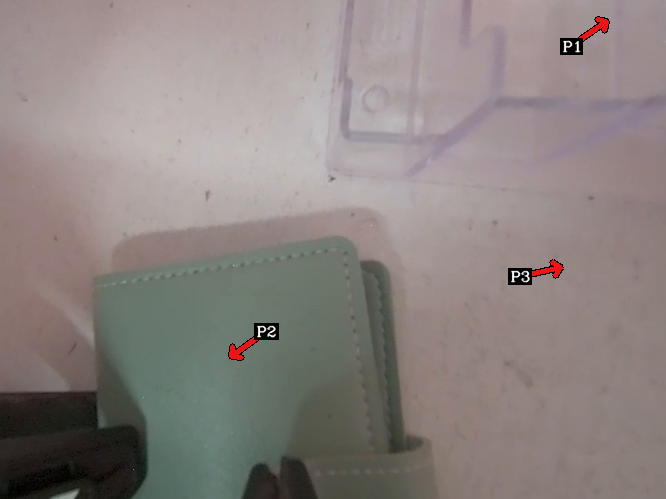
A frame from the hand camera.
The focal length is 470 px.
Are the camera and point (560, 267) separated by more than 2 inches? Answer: yes
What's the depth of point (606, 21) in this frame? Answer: Somewhere near 5.0 inches.
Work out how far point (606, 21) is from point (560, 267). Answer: Approximately 2.4 inches.
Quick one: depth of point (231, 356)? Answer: It's 4.4 inches away.
